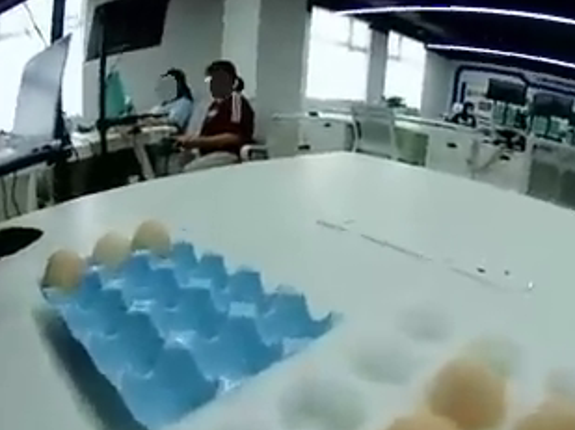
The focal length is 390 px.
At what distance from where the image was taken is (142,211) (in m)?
0.616

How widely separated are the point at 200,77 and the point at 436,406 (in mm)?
5267

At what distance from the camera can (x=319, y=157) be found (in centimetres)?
113.6

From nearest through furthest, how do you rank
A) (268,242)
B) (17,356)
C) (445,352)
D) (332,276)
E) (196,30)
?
(445,352) → (17,356) → (332,276) → (268,242) → (196,30)

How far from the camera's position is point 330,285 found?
0.365m

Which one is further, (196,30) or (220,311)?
(196,30)

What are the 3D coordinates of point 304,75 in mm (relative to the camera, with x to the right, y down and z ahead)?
(167, -1792, 4783)

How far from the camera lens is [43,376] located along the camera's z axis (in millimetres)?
229

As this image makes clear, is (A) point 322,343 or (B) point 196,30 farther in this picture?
(B) point 196,30

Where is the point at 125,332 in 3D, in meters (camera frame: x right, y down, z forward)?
(-0.107, 0.071, 0.232)

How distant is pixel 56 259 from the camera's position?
302mm

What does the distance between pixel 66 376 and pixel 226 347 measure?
4.96 inches

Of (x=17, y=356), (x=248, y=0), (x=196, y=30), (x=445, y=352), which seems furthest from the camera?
(x=196, y=30)

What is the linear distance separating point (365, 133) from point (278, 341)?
3.106m

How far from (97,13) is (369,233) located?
213.8cm

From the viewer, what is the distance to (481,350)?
210 millimetres

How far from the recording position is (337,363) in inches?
7.75

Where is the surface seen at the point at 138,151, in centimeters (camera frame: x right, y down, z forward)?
(-88.9, -41.1, 222.8)

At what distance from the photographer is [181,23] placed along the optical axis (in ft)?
14.962

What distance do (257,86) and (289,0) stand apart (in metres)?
1.180

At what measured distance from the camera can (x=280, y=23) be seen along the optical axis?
13.975 feet

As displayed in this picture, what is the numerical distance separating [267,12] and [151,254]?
4.435 m

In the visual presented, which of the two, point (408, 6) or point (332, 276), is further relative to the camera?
point (408, 6)
